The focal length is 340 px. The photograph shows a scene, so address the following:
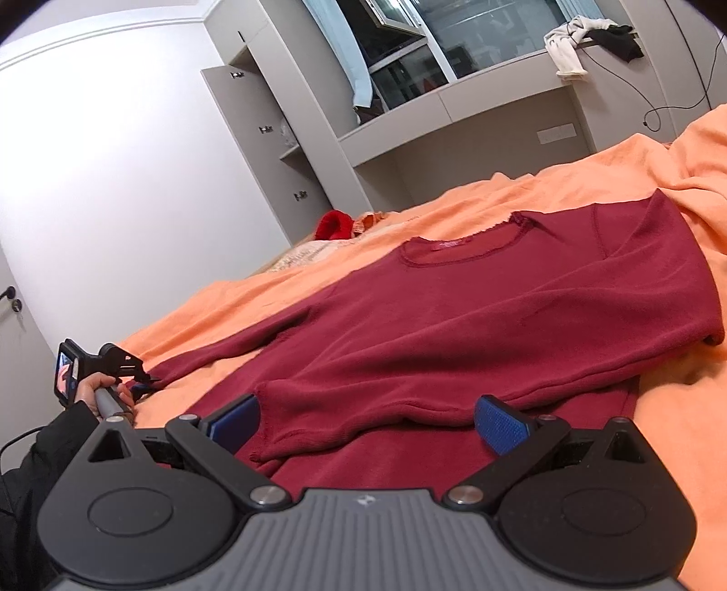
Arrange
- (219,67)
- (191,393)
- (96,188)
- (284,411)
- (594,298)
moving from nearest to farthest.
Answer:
(594,298)
(284,411)
(191,393)
(96,188)
(219,67)

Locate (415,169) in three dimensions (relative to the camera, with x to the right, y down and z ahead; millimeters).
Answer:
(344, -1051, 2238)

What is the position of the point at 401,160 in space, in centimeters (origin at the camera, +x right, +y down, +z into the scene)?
(24.8, -112.4, 224.9)

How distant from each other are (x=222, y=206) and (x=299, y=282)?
154.3 cm

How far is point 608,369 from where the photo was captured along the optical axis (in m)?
0.136

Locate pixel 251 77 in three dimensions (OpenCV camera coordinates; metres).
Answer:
(-0.878, -1.803, 1.967)

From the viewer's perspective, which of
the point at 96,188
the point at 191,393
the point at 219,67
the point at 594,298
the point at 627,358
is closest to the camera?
the point at 627,358

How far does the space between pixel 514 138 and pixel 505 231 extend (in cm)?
190.8

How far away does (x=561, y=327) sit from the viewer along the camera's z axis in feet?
0.569

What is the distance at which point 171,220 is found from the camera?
1.599 meters

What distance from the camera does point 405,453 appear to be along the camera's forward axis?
16.7cm

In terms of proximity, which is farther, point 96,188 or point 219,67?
point 219,67

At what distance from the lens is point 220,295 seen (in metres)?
0.814

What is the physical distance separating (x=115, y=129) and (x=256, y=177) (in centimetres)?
102.2

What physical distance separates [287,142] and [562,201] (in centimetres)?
227.4

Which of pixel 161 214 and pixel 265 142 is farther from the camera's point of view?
pixel 265 142

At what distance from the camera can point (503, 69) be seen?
1.188 meters

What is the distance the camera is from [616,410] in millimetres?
122

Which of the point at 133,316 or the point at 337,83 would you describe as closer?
the point at 133,316

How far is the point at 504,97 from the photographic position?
127.6 cm

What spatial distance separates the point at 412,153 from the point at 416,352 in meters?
2.289

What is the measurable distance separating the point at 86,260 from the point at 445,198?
1699mm

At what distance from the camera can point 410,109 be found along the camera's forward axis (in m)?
1.547
